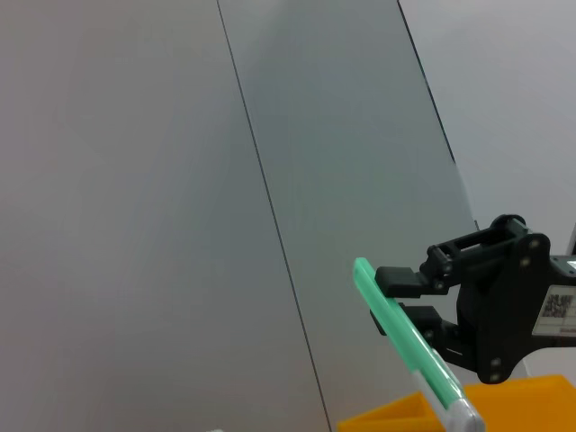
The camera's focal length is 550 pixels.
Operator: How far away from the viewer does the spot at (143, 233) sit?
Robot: 61.3cm
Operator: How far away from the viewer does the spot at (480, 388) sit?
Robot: 59.8cm
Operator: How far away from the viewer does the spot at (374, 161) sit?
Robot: 85.7cm
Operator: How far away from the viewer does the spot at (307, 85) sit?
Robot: 83.5cm
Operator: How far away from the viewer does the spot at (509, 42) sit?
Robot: 87.6cm
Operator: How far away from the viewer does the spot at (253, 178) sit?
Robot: 72.0cm
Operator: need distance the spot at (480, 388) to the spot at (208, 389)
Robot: 29.3cm
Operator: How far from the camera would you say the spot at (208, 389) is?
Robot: 59.3cm
